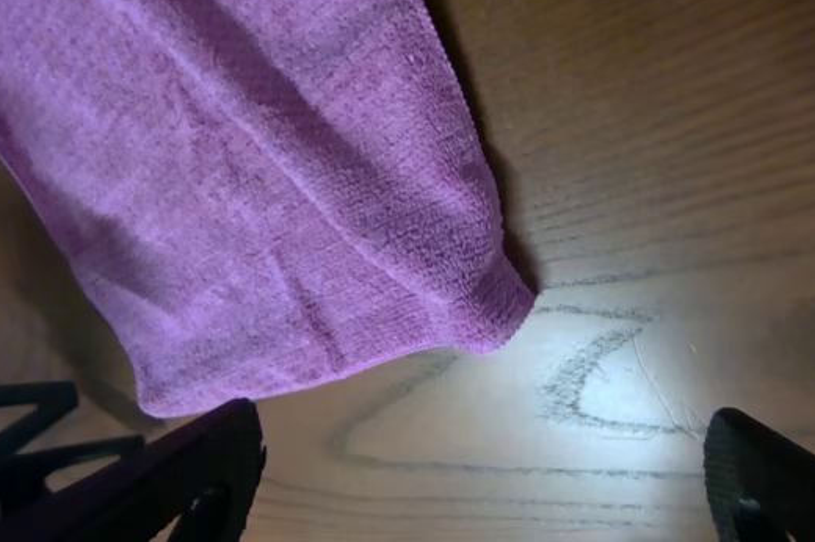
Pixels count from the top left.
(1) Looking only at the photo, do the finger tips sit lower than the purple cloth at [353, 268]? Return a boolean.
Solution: true
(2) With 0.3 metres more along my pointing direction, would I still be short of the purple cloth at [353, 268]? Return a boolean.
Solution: false
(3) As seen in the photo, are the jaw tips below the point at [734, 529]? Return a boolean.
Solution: false
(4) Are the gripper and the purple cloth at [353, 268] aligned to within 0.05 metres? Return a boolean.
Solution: false
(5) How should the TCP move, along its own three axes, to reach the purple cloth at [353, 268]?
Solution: left: 0.059 metres, then down: 0.030 metres, then forward: 0.138 metres
